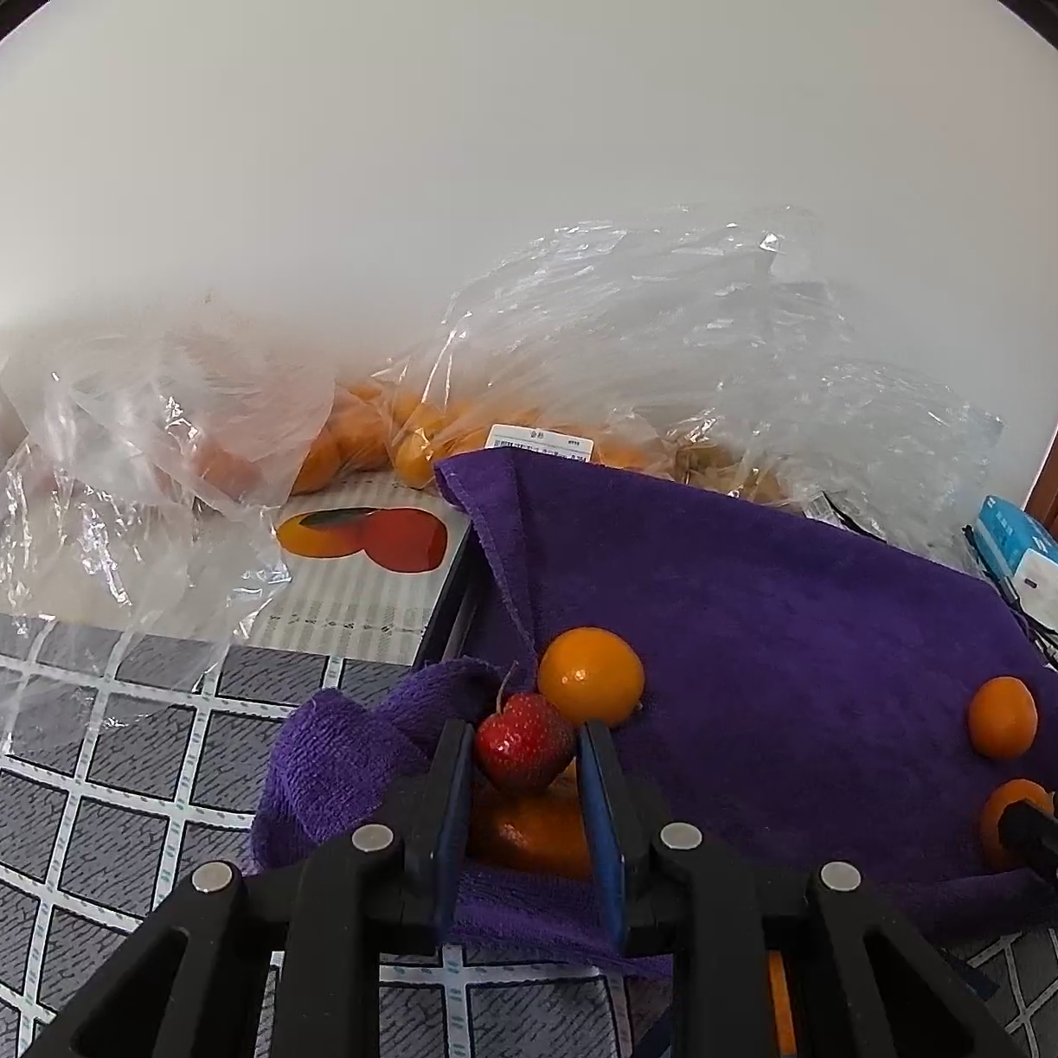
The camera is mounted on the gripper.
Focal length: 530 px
Operator: Camera stays still; the purple towel at (814,662) moves. Right or left to be horizontally centred?
Robot: left
Operator: Is the small red fruit at (525,743) narrower than a width of 4.8 cm? (yes/no)
Robot: yes
Operator: which direction does the purple towel at (814,662) need to be dragged to reach the small red fruit at (525,743), right or left?
Robot: left
